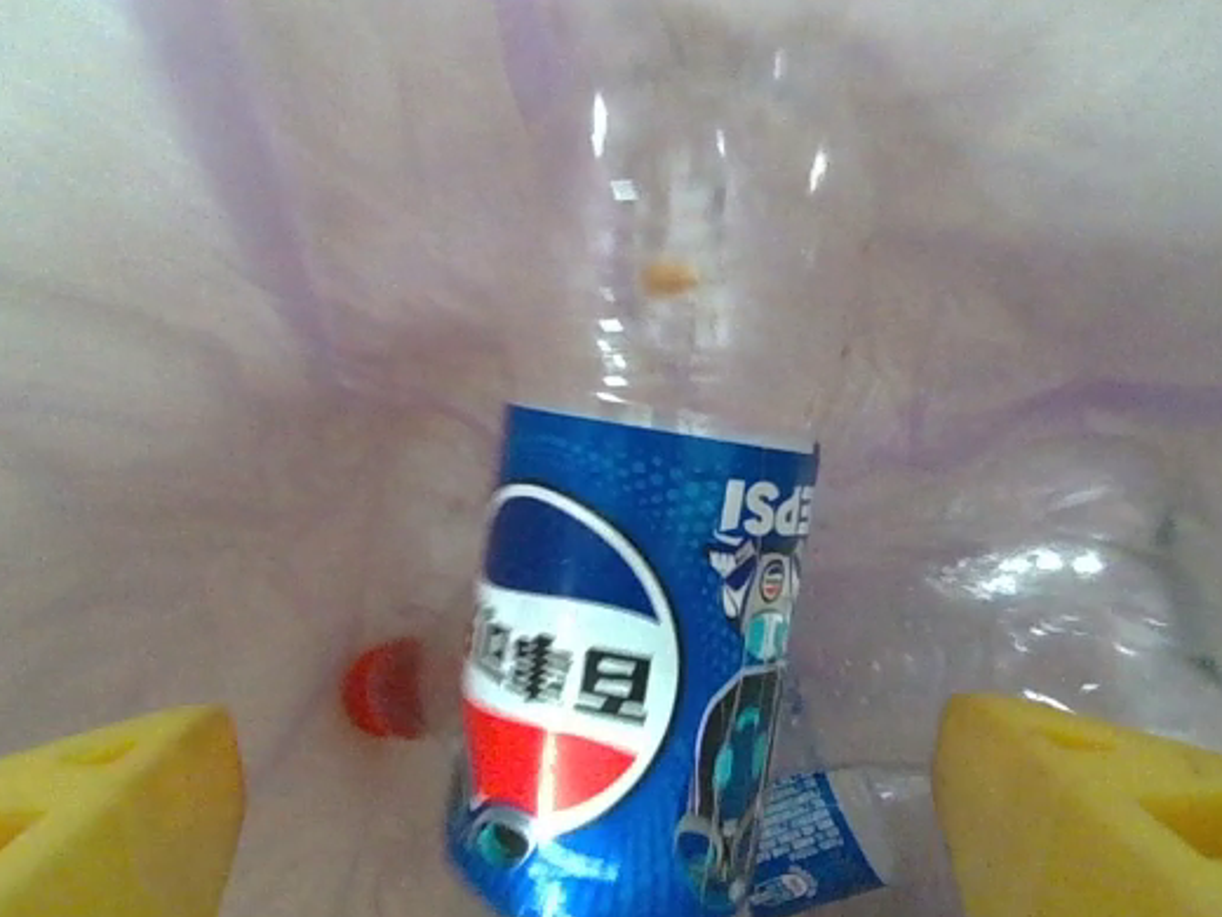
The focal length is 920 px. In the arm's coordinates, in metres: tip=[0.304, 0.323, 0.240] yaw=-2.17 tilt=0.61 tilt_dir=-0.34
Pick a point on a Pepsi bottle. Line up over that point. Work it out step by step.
Pepsi bottle: at (635, 680)
Spot straight below the gripper: (637, 682)
Gap right in the image ≈ 0.000 m
Gap up in the image ≈ 0.000 m
Image right, in the arm's axes = (cos(yaw), sin(yaw)) = (cos(-2.17), sin(-2.17)) = (-0.564, -0.826)
Image up, in the arm's axes = (-sin(yaw), cos(yaw)) = (0.826, -0.564)
Move = gap right × image right + gap up × image up = 0.000 × (-0.564, -0.826) + 0.000 × (0.826, -0.564) = (0.000, 0.000) m
Target = tip + move = (0.304, 0.323) + (0.000, 0.000) = (0.304, 0.323) m
Length of the move = √(0.000² + 0.000²) = 0.000 m
Lined up already (within 0.02 m)? 0.000 < 0.02, so yes
